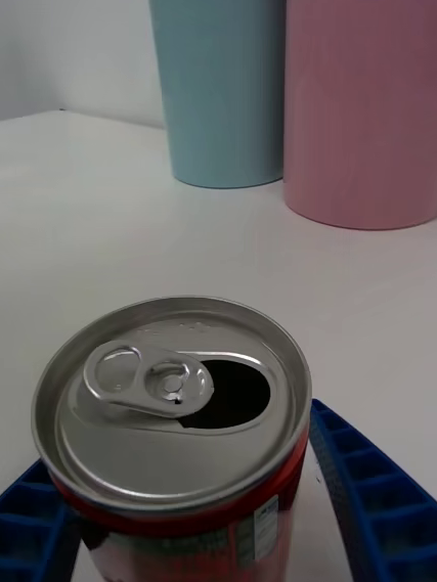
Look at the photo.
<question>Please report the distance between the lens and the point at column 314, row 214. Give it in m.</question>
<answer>0.363</answer>
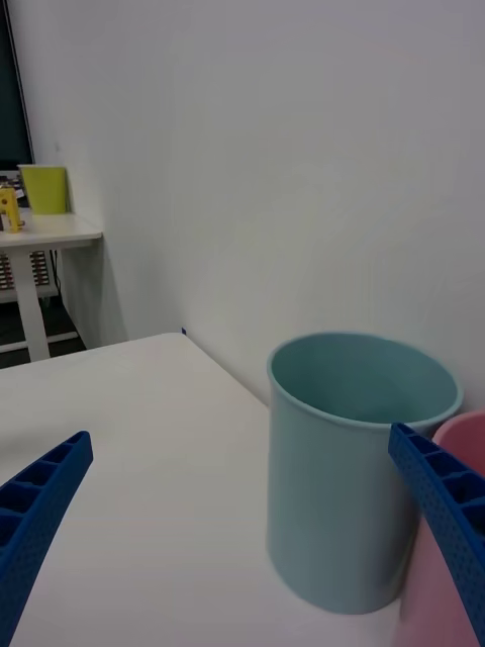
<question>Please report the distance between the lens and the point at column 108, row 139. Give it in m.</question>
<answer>1.219</answer>
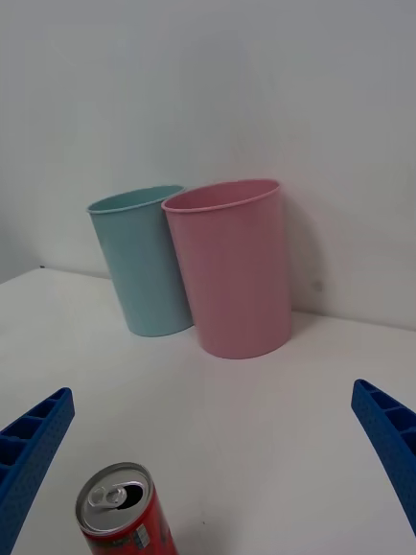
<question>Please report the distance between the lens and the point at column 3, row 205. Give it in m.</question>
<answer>1.141</answer>
